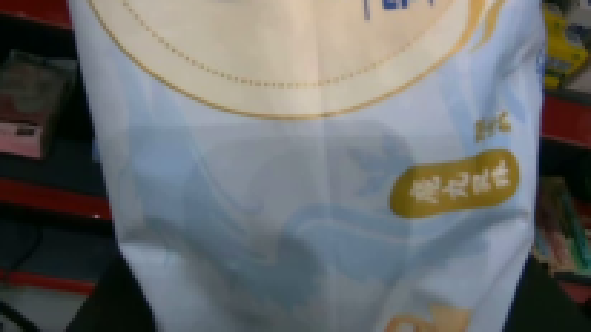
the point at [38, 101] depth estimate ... 27.0 inches.
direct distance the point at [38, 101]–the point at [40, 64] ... 3.8 inches.
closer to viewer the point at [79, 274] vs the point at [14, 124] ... The point at [14, 124].
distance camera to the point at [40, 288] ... 37.4 inches.
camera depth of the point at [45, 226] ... 38.2 inches.
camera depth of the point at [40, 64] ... 28.9 inches.
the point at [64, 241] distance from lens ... 38.1 inches.
